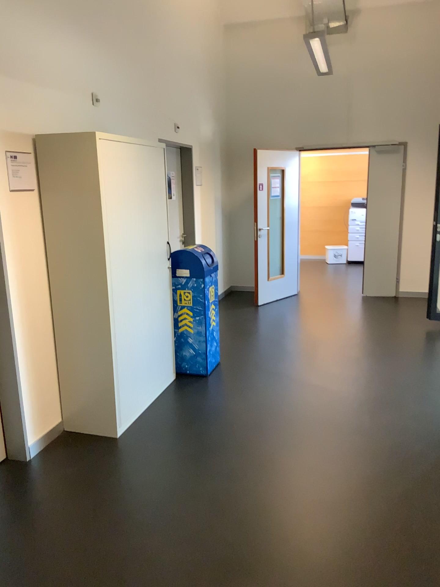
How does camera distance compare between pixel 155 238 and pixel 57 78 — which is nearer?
pixel 57 78

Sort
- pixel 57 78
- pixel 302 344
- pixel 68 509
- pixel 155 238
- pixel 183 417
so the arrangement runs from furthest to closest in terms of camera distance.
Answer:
pixel 302 344
pixel 155 238
pixel 183 417
pixel 57 78
pixel 68 509

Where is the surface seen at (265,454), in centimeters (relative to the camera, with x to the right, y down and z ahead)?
(28, 99, 290)

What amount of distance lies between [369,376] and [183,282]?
170 cm

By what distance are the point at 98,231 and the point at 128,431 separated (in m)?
1.33

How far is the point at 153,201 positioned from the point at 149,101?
1.48 meters

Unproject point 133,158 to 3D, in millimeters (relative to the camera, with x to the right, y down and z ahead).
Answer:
(-565, -844, 3197)

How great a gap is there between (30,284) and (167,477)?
53.6 inches

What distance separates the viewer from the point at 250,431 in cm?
318

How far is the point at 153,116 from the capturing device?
182 inches

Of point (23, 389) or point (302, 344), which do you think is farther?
point (302, 344)

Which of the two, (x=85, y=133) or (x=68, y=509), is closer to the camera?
(x=68, y=509)

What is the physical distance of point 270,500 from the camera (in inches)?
97.8

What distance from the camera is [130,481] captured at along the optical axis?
2670 mm

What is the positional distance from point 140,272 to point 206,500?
1.57 m

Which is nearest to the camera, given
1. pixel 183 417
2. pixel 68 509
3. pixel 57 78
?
pixel 68 509

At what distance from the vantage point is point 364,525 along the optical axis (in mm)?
2285

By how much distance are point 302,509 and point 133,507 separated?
85cm

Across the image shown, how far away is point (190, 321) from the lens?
397 cm

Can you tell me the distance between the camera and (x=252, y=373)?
4.16 m

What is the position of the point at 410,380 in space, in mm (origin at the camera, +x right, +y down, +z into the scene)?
(1520, 744, 3877)

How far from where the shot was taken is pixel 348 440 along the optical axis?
3.03 meters

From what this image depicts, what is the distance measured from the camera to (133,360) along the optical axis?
11.0 ft
